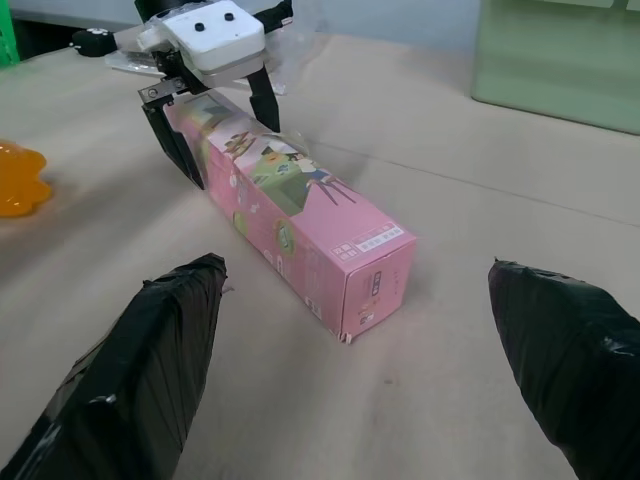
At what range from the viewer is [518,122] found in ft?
1.488

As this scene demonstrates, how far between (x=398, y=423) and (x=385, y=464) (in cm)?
2.0

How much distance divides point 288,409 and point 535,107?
467 mm

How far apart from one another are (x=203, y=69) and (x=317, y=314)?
0.518 ft

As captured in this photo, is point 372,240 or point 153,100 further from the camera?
point 153,100

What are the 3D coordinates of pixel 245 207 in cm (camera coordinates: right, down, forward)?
(-4.8, -2.4, 26.9)

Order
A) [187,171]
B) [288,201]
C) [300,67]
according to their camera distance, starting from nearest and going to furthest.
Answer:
[288,201] < [187,171] < [300,67]

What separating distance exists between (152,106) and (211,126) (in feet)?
0.142

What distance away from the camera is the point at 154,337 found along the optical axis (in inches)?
2.44

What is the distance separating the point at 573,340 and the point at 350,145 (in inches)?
14.01

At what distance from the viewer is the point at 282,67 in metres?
0.553

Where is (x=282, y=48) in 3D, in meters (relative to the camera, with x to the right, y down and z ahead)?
(-0.050, -0.291, 0.584)

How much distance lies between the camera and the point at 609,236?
29.7cm

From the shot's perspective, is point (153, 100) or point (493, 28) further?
point (493, 28)

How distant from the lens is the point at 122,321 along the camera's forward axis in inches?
2.57

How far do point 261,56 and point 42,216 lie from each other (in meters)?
0.220

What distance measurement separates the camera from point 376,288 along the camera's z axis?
0.213 metres

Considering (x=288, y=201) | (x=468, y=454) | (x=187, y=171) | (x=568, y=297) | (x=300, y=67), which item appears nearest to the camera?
(x=568, y=297)

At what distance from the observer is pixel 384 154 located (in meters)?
0.388

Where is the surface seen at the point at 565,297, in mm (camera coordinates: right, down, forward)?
(45, 10, 71)

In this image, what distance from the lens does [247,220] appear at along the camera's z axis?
0.277 meters

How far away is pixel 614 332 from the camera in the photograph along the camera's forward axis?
62 mm

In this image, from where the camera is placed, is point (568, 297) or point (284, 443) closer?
point (568, 297)
